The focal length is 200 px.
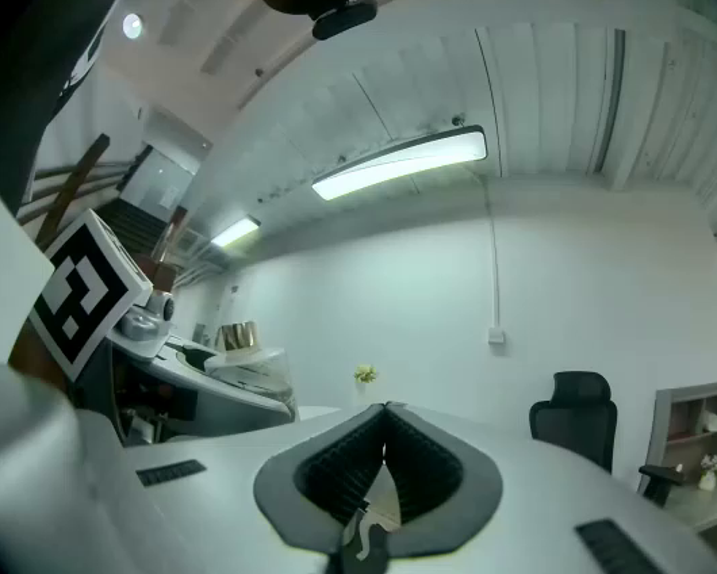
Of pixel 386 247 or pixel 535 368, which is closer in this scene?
pixel 535 368

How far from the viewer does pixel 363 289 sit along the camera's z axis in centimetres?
168.5

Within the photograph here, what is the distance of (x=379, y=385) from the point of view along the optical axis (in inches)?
50.57

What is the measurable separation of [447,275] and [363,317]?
0.70 metres

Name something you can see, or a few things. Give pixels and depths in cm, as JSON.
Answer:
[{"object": "bottle", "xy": [241, 344], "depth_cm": 14.7}]

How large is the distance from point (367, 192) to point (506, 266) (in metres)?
1.45

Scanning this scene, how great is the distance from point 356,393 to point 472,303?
90.2cm

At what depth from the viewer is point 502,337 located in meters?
0.93

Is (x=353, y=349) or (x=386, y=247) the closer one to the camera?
(x=353, y=349)

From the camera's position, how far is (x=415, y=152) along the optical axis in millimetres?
1046

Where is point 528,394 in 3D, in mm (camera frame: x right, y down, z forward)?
(880, 570, 770)

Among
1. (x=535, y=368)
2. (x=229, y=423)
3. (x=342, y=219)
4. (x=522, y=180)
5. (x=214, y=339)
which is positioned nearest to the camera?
(x=229, y=423)

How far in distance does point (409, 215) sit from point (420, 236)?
278 millimetres

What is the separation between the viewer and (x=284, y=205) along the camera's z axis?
7.705 ft

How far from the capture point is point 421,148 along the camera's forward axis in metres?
1.01

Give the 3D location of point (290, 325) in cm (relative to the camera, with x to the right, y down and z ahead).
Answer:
(-70.2, 38.7, 204.4)

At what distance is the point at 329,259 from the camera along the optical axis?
2093 mm

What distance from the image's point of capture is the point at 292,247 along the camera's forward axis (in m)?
2.63
